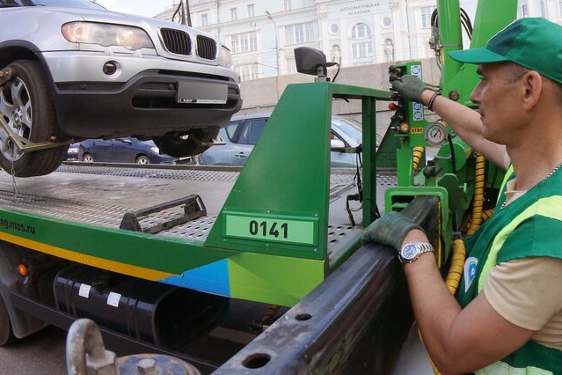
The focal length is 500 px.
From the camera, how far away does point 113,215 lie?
3.19m

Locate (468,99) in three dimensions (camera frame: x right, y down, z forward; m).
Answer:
(1.30, -0.61, 3.34)

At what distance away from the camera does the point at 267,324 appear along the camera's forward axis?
2720 millimetres

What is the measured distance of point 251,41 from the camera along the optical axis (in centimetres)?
6011

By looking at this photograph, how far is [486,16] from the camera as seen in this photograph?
3549 mm

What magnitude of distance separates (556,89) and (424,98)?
119 cm

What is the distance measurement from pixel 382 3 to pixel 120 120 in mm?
51655

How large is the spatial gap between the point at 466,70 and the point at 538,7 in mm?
52823

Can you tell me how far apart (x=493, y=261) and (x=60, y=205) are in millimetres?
3212

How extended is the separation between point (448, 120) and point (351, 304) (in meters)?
1.38

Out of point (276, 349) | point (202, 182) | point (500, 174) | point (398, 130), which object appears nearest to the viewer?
point (276, 349)

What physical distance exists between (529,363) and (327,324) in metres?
0.52

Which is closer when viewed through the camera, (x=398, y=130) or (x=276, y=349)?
(x=276, y=349)

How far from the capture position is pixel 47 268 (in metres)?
3.78

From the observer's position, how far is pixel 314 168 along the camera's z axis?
1.86m

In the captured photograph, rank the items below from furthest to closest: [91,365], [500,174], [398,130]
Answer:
[500,174] > [398,130] > [91,365]

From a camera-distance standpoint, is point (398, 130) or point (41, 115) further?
point (41, 115)

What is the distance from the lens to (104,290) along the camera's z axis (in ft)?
10.1

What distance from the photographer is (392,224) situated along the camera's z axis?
1.53 metres

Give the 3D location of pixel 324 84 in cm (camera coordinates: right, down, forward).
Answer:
(17, -38, 183)

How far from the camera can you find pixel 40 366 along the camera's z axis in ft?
13.5

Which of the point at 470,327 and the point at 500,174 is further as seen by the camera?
the point at 500,174

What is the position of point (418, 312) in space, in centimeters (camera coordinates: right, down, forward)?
(34, 31, 126)
